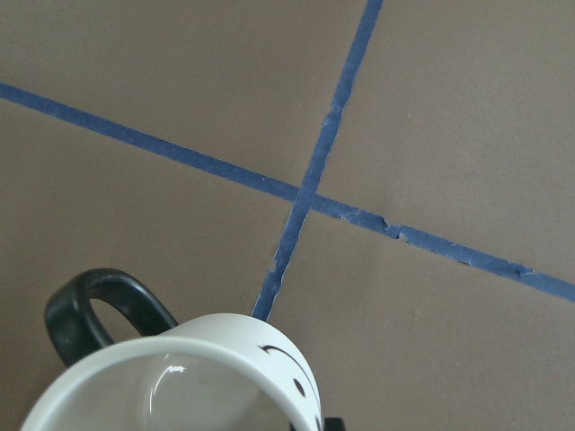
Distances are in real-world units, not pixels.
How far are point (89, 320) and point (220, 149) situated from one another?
0.457 feet

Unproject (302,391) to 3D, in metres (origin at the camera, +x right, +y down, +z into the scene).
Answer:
(0.006, 0.070, 0.168)

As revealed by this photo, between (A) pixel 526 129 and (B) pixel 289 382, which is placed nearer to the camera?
(B) pixel 289 382

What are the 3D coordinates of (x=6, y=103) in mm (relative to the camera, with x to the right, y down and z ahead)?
(-180, -73, 267)

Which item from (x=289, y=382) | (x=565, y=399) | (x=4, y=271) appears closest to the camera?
(x=289, y=382)

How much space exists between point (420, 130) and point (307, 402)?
0.563 ft

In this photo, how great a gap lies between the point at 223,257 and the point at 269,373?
4.25 inches

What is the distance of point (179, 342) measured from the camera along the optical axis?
0.132 meters

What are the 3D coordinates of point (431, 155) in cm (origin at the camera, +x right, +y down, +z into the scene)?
(8.7, -3.7, 25.2)

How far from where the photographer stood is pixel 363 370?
22.5 centimetres

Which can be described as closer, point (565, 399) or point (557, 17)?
point (565, 399)

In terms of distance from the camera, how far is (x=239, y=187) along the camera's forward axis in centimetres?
25.0

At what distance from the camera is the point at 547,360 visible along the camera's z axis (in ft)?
0.735

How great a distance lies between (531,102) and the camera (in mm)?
258

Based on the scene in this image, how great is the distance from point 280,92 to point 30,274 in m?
0.184

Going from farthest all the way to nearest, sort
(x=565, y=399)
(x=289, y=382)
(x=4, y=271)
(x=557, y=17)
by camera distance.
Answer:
(x=557, y=17) → (x=4, y=271) → (x=565, y=399) → (x=289, y=382)

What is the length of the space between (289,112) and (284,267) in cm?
9.7

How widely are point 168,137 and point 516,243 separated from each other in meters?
0.216

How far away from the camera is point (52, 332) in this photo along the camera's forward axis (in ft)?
0.466

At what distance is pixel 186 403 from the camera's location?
180 millimetres

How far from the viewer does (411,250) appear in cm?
23.9

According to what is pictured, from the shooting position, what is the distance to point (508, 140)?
0.253m

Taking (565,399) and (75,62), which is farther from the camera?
(75,62)
